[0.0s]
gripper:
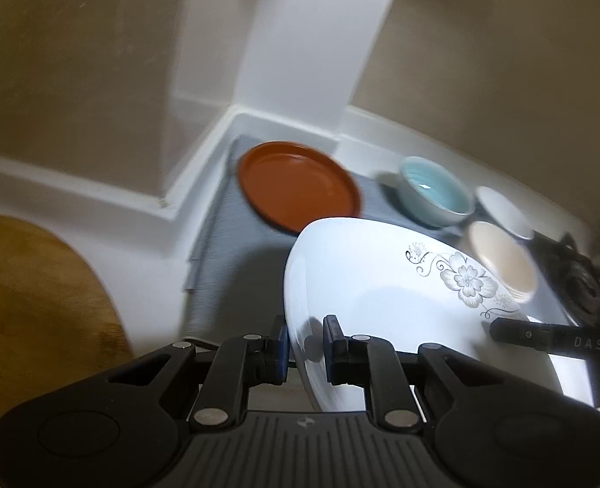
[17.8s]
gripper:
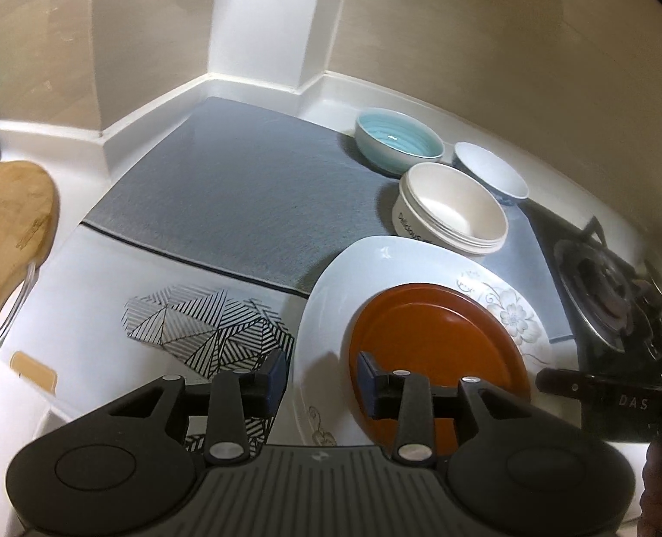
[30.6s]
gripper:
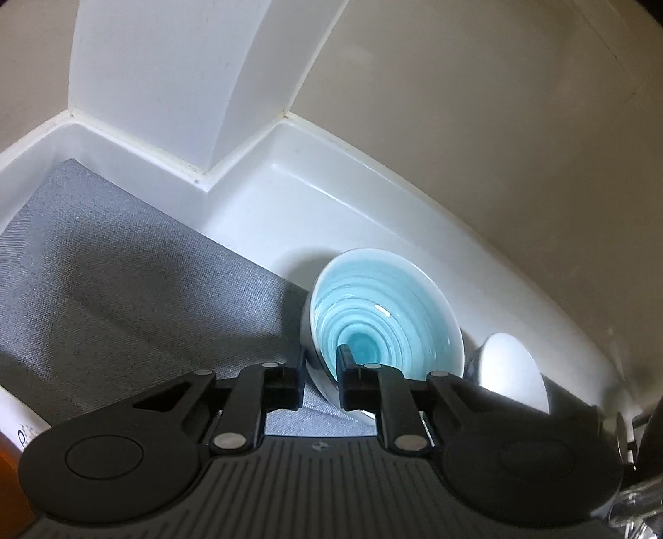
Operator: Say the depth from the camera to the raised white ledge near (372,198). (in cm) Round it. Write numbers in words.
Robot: thirty-two centimetres
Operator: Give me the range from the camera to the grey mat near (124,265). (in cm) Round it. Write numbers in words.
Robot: seventeen centimetres
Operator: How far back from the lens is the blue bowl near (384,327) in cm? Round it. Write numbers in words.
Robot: twenty-two centimetres
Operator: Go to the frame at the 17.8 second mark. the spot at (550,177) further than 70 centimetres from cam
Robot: no
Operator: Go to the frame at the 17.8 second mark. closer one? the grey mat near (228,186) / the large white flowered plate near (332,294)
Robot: the large white flowered plate
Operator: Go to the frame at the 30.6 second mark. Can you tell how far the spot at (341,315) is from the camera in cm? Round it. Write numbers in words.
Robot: twenty centimetres
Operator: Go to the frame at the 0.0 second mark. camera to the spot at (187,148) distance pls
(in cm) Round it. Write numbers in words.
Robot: twenty-eight centimetres
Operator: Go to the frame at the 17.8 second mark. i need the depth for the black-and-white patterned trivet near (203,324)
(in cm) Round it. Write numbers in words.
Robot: twenty-one centimetres
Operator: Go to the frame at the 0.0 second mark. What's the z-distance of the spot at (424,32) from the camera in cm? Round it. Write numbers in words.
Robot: forty-three centimetres
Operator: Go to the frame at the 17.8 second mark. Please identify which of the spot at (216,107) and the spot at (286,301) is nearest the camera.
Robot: the spot at (286,301)
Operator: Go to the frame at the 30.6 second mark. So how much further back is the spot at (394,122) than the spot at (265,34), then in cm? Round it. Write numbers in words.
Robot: fourteen centimetres
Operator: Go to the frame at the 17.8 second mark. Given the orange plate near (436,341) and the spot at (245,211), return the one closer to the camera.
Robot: the orange plate near (436,341)
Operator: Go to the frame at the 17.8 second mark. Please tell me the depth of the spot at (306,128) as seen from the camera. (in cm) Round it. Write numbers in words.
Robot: forty-two centimetres
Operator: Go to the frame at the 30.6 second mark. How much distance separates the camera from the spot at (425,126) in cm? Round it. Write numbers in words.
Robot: twenty-six centimetres
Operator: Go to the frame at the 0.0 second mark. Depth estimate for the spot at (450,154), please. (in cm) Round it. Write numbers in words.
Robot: fifty-seven centimetres
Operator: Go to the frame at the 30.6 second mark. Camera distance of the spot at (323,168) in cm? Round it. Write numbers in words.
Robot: thirty-one centimetres
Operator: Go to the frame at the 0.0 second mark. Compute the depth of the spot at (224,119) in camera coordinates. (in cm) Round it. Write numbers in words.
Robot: thirty-eight centimetres
